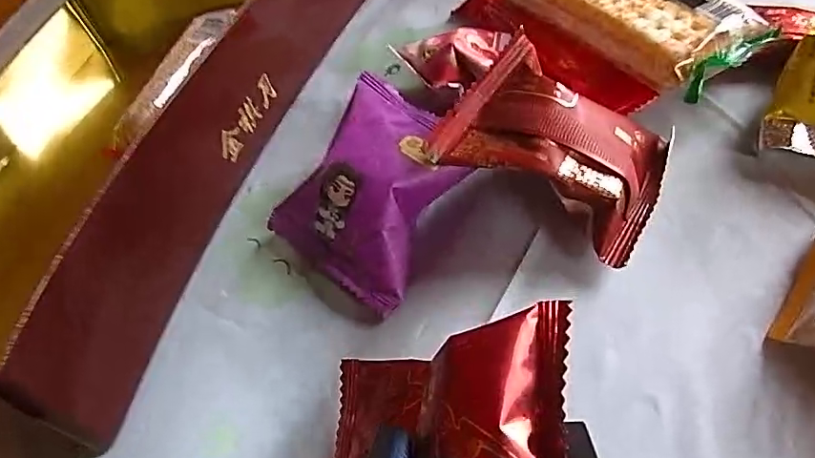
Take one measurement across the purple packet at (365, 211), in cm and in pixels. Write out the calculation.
Real span: about 6.2 cm
Edges: (325, 275), (430, 112)
Apparent span = sqrt((430 - 325)^2 + (275 - 112)^2) = 194 px
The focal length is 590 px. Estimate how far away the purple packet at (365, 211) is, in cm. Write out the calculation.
Depth = focal length * real span / apparent span = 590 * 6.2 / 194 = 18.9 cm
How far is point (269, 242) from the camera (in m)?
0.199
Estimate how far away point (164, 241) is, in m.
0.181
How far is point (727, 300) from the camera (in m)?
0.153
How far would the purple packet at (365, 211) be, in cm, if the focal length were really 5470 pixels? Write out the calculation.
Depth = focal length * real span / apparent span = 5470 * 6.2 / 194 = 174.8 cm
